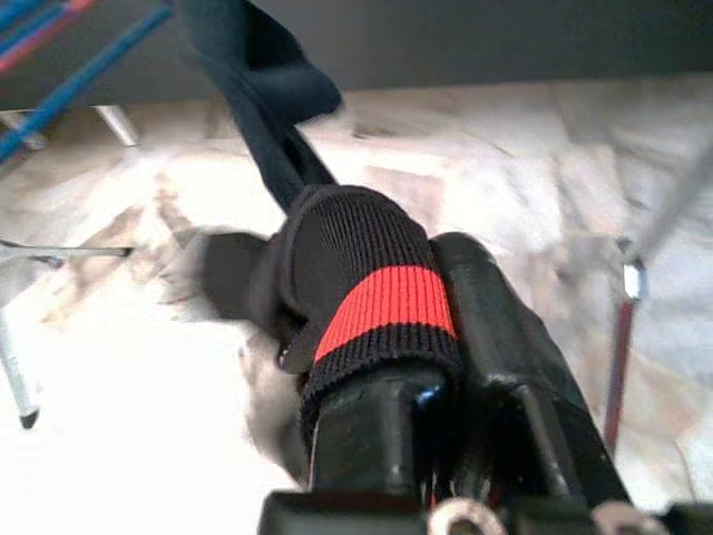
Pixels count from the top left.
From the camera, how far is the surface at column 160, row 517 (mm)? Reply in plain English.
The surface at column 160, row 517 lies at roughly 782mm from the camera.

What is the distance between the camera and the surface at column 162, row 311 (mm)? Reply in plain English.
The distance from the camera to the surface at column 162, row 311 is 1040mm.

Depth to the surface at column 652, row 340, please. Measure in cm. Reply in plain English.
Along the camera's viewing axis, the surface at column 652, row 340 is 79.5cm out.

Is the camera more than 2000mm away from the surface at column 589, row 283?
nope

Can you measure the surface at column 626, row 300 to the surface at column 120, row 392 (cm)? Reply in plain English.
Measured point to point, the surface at column 626, row 300 and the surface at column 120, row 392 are 93.9cm apart.

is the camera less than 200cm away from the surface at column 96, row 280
yep

